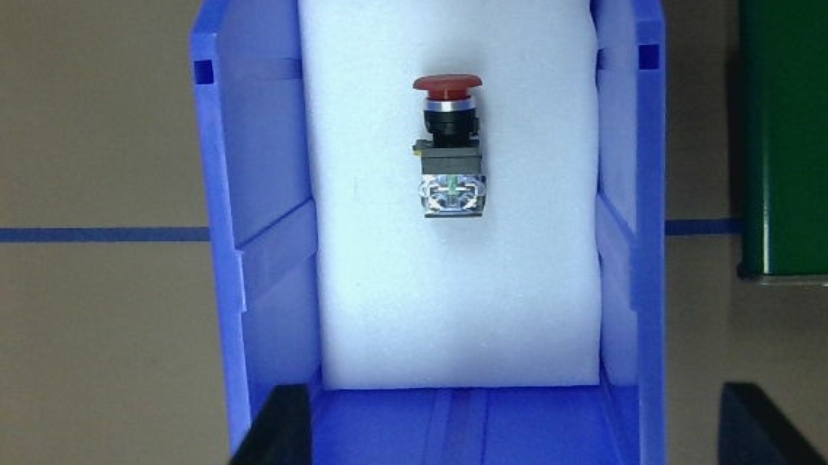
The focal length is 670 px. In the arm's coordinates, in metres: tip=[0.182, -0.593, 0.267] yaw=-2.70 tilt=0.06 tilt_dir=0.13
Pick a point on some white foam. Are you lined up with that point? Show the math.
White foam: at (433, 301)
Going straight down, the gripper lands at: (516, 213)
Gap right in the picture ~ -0.051 m
Gap up in the picture ~ -0.054 m
Picture right, in the arm's axes = (cos(yaw), sin(yaw)) = (cos(-2.70), sin(-2.70)) = (-0.904, -0.427)
Picture up, in the arm's axes = (-sin(yaw), cos(yaw)) = (0.427, -0.904)
Move = gap right * picture right + gap up * picture up = -0.051 * (-0.904, -0.427) + (-0.054) * (0.427, -0.904) = (0.023, 0.071) m
Target = tip + move = (0.182, -0.593) + (0.023, 0.071) = (0.205, -0.522) m
Length of the move = sqrt(0.023**2 + 0.071**2) = 0.075 m
Lined up (within 0.02 m)? 0.075 >= 0.02, so no
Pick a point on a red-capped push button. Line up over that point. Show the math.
Red-capped push button: at (443, 87)
Going straight down, the gripper lands at: (516, 213)
Gap right in the picture ~ -0.038 m
Gap up in the picture ~ 0.074 m
Picture right, in the arm's axes = (cos(yaw), sin(yaw)) = (cos(-2.70), sin(-2.70)) = (-0.904, -0.427)
Picture up, in the arm's axes = (-sin(yaw), cos(yaw)) = (0.427, -0.904)
Move = gap right * picture right + gap up * picture up = -0.038 * (-0.904, -0.427) + 0.074 * (0.427, -0.904) = (0.066, -0.051) m
Target = tip + move = (0.182, -0.593) + (0.066, -0.051) = (0.248, -0.644) m
Length of the move = sqrt(0.066**2 + (-0.051)**2) = 0.083 m
Lined up before moving (within 0.02 m)? 0.083 >= 0.02, so no
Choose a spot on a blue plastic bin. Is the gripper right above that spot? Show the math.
Blue plastic bin: at (488, 443)
Going straight down, the gripper lands at: (516, 213)
Gap right in the picture ~ -0.017 m
Gap up in the picture ~ -0.118 m
Picture right, in the arm's axes = (cos(yaw), sin(yaw)) = (cos(-2.70), sin(-2.70)) = (-0.904, -0.427)
Picture up, in the arm's axes = (-sin(yaw), cos(yaw)) = (0.427, -0.904)
Move = gap right * picture right + gap up * picture up = -0.017 * (-0.904, -0.427) + (-0.118) * (0.427, -0.904) = (-0.035, 0.114) m
Target = tip + move = (0.182, -0.593) + (-0.035, 0.114) = (0.147, -0.479) m
Length of the move = sqrt((-0.035)**2 + 0.114**2) = 0.119 m
Lined up (within 0.02 m)? 0.119 >= 0.02, so no
